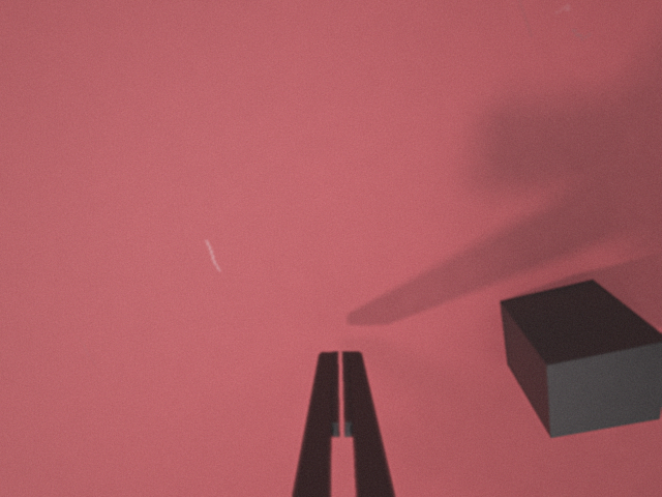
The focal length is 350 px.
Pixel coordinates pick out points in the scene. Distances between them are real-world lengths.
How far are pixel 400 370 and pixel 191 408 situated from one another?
0.07 meters

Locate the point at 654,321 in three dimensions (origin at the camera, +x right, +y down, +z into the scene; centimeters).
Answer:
(9.6, 2.2, 10.4)

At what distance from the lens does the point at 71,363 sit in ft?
0.38

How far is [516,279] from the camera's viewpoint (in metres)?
0.10

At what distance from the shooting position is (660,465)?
0.13 m

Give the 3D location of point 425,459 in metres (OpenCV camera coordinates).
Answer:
(0.036, 0.080, 0.133)

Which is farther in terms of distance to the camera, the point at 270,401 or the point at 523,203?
the point at 270,401

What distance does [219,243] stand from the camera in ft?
0.31

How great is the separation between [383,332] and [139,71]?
0.301 feet

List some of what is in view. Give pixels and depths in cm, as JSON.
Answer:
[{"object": "cube", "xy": [582, 358], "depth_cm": 7.7}]

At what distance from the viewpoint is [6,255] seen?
0.319 feet

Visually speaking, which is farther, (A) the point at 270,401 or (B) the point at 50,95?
(A) the point at 270,401

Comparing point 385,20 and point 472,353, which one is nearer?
point 385,20

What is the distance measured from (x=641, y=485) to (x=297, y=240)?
6.62 inches

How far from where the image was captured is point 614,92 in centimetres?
7.7

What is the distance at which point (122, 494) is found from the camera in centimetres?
14.6

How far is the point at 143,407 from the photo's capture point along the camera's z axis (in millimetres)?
123

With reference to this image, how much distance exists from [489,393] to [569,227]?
0.200 feet
